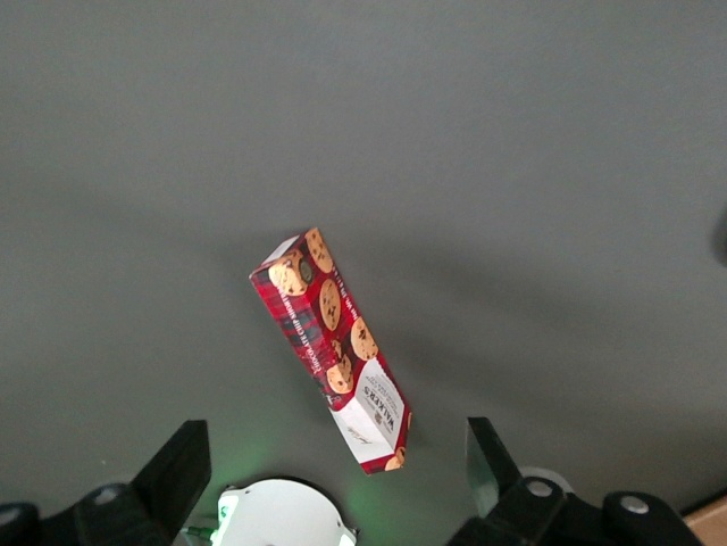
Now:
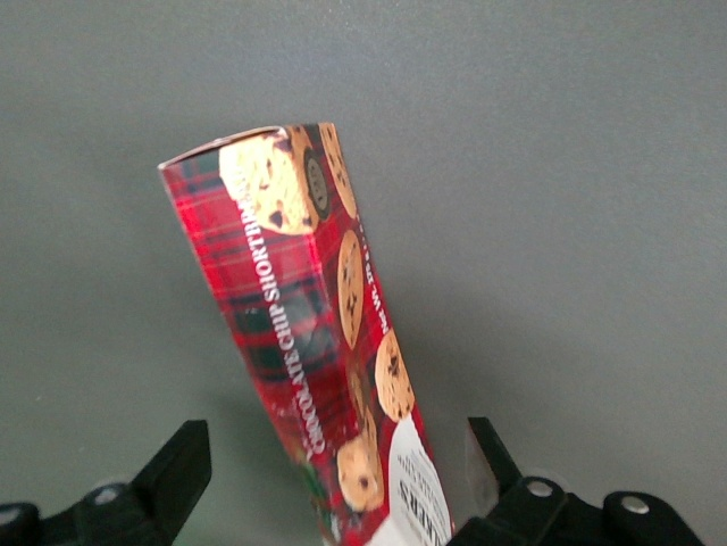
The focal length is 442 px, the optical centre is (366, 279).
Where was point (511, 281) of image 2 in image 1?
[415, 288]
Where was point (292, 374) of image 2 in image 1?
[304, 343]
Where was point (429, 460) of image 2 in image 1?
[389, 379]
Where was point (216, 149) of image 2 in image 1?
[267, 268]
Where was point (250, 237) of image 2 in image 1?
[282, 297]
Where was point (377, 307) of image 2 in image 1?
[350, 308]
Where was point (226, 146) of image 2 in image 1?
[271, 267]
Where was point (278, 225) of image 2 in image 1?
[291, 293]
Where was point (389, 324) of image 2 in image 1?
[358, 314]
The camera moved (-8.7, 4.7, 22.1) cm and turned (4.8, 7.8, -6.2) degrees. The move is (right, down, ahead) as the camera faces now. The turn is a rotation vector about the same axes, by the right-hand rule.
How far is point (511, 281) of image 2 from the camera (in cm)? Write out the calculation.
Match in image 1: (415, 288)
Lens distortion: small
Without the rotation = (415, 288) rotated by (-4.8, -7.8, 6.2) degrees = (352, 327)
Parallax in x = 352 - 511 = -159 px
Pixels from centre = 352 - 366 = -14 px
Depth = (focal length * move right - pixels from centre * move ahead) / parallax = (442 * (-8.7) - (-14) * 22.1) / (-159) = (-3845.4 - (-309.4)) / (-159) = -3536 / (-159) = 22.2 cm
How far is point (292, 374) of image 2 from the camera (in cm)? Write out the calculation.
Match in image 1: (304, 343)
Lens distortion: small
Without the rotation = (304, 343) rotated by (-4.8, -7.8, 6.2) degrees = (231, 373)
Parallax in x = 231 - 292 = -61 px
Pixels from centre = 231 - 366 = -135 px
Depth = (focal length * move right - pixels from centre * move ahead) / parallax = (442 * (-8.7) - (-135) * 22.1) / (-61) = (-3845.4 - (-2983.5)) / (-61) = -861.9 / (-61) = 14.1 cm
